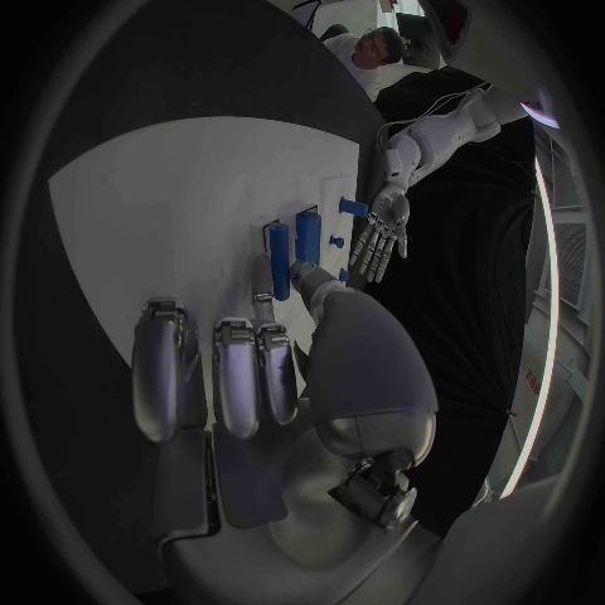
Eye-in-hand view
From where this photo was taken, how far away is point (357,145)? No need to be exact.

26 centimetres

From where this photo was taken, how far away is point (227,151)? No need to be exact.

9 centimetres

From where this photo was taken, how far away is point (335,180)? No need to be exact.

22 centimetres

From where this photo was taken, how far away is point (173,153)? No need to be exact.

6 centimetres

